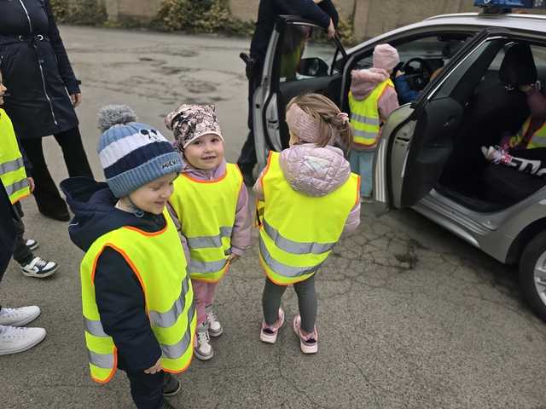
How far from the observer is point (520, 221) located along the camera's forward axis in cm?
261

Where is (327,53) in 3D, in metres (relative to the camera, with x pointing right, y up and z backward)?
(0.54, 1.50, -4.05)

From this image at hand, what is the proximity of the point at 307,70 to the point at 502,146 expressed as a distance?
1.80 m

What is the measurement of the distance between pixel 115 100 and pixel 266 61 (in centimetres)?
415

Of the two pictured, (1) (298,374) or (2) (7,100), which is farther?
(2) (7,100)

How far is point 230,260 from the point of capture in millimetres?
2025

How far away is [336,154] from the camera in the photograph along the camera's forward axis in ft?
5.78

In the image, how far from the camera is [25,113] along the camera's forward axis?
284cm

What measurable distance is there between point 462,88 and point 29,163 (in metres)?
2.98

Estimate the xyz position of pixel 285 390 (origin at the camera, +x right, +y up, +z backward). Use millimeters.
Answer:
(62, -938, -2061)

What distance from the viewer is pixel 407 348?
2.36 m

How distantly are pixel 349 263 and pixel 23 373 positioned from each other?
84.1 inches

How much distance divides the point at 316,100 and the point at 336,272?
1.52 m

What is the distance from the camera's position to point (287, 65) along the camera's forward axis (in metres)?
3.51

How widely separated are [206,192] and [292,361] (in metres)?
1.10

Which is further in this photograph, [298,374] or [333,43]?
[333,43]

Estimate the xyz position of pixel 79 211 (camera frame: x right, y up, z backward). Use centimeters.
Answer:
(-64, -2, -135)

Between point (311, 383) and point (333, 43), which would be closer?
point (311, 383)

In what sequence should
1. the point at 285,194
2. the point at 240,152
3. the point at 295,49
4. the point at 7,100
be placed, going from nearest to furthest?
the point at 285,194
the point at 7,100
the point at 295,49
the point at 240,152

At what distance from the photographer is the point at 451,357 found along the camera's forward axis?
232 cm

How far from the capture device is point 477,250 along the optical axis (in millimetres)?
3344

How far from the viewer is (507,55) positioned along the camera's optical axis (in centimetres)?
293

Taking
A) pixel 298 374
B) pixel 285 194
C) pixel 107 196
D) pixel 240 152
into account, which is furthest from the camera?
pixel 240 152
